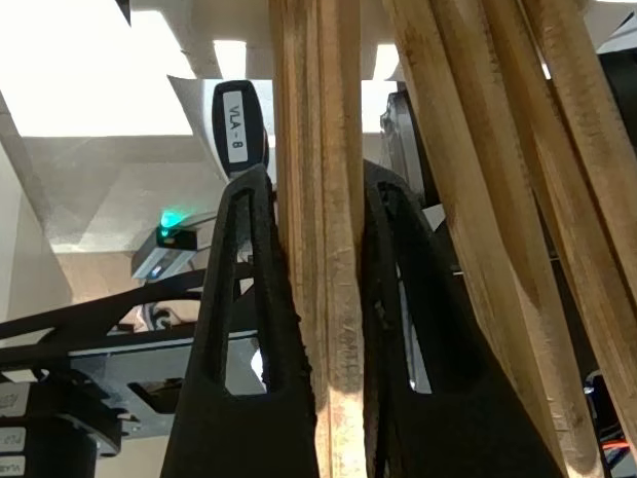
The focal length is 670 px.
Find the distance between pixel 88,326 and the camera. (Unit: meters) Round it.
approximately 0.34 m
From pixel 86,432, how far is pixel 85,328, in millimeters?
approximately 84 mm
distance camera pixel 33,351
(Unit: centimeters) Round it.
approximately 34 cm
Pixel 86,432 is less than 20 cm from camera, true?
nope
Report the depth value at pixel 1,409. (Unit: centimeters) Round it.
approximately 35 cm
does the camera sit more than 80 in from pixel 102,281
nope
